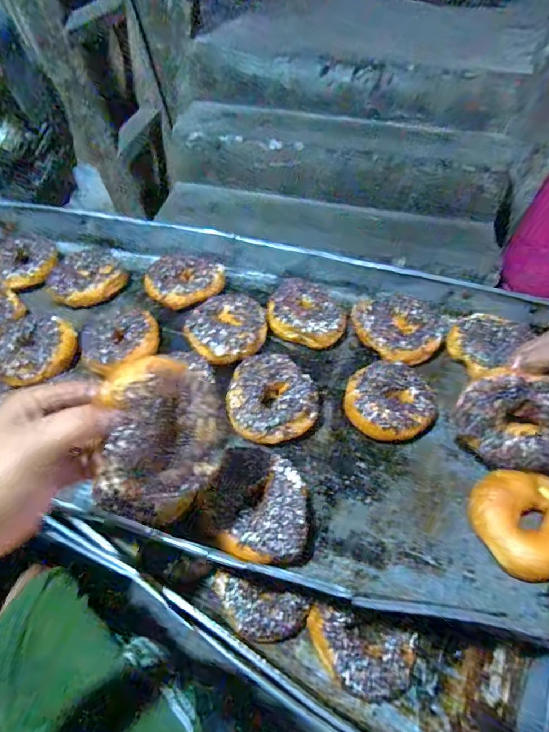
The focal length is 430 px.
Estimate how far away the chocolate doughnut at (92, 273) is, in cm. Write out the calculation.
Opposite edges: (45, 280), (128, 280)
Physical size ≈ 11.5 cm
Size in the image = 128 - 45 = 83 px
Distance = focal length · physical size / size in the image = 430 · 11.5 / 83 = 59.6 cm
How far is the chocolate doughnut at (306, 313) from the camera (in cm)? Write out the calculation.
Opposite edges: (266, 313), (347, 314)
Physical size ≈ 10.2 cm
Size in the image = √((347 - 266)² + (314 - 313)²) = 81 px
Distance = focal length · physical size / size in the image = 430 · 10.2 / 81 = 54.1 cm
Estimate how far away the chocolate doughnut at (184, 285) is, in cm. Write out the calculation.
Opposite edges: (143, 282), (225, 282)
Physical size ≈ 11.1 cm
Size in the image = 225 - 143 = 82 px
Distance = focal length · physical size / size in the image = 430 · 11.1 / 82 = 58.2 cm
